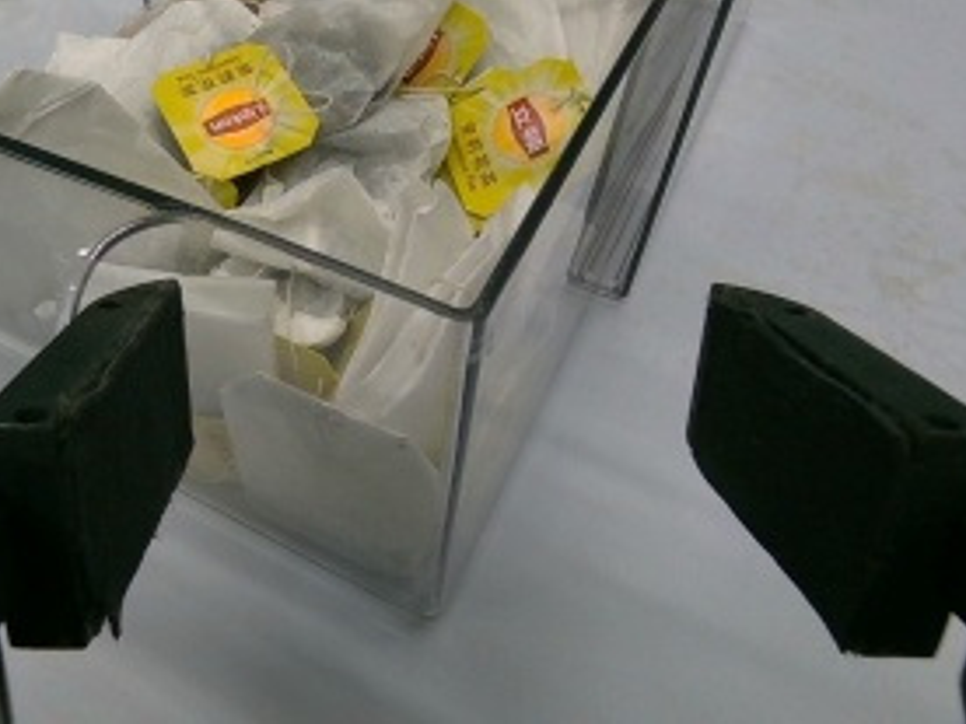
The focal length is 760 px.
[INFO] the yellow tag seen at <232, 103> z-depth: 16 centimeters
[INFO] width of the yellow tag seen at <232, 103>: 3 centimeters
